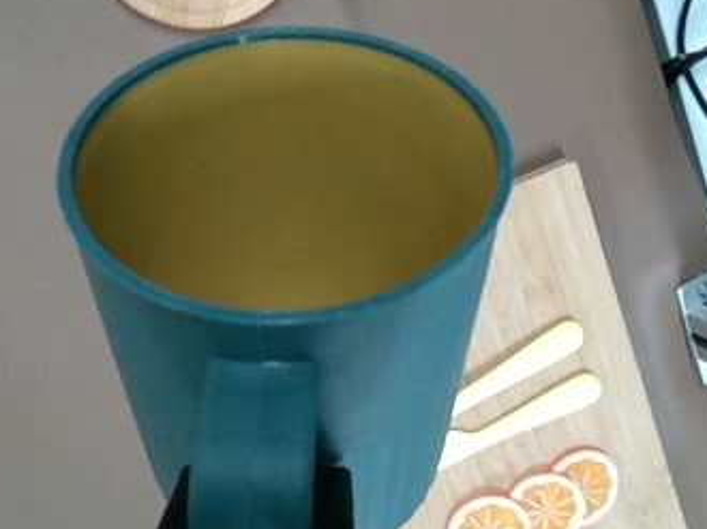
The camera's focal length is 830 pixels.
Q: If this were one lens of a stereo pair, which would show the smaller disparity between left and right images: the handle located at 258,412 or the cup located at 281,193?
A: The cup
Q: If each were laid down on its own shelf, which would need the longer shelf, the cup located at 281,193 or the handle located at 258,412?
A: The cup
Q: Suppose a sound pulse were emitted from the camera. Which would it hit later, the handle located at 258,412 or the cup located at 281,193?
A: The cup
